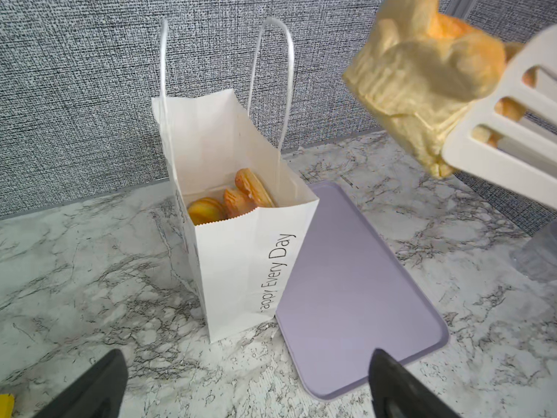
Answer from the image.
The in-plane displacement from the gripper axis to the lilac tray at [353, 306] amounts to 19.4 centimetres to the right and 23.0 centimetres down.
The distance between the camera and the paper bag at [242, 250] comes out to 24.3 centimetres.
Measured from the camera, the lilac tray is 43.5 centimetres away.
